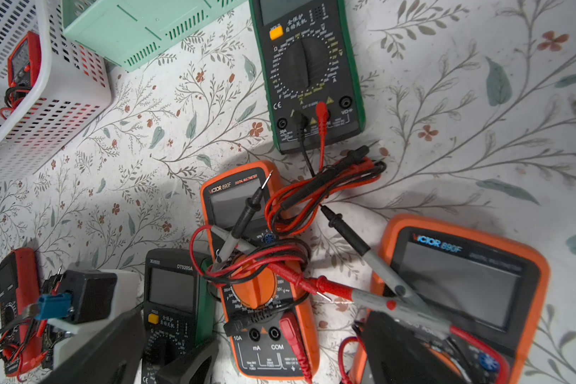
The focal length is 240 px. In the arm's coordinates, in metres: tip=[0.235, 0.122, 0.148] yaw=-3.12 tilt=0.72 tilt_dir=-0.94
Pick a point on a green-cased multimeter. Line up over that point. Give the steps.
Green-cased multimeter: pixel (298, 8)
Where the gripper would land: (326, 262)
Offset right in the image: about -0.014 m
Offset up in the image: about 0.221 m
Image right, in the arm's axes = (cos(yaw), sin(yaw)) = (cos(-3.12), sin(-3.12)) = (-1.000, -0.022)
Image up, in the arm's axes = (-sin(yaw), cos(yaw)) = (0.022, -1.000)
Move = offset right * image right + offset up * image up = -0.014 * (-1.000, -0.022) + 0.221 * (0.022, -1.000) = (0.019, -0.221) m
Target = tip + move = (0.235, 0.122) + (0.019, -0.221) = (0.254, -0.099) m
Distance to move = sqrt(0.019^2 + (-0.221)^2) = 0.222 m
Lined up already (within 0.02 m)? 0.222 >= 0.02, so no
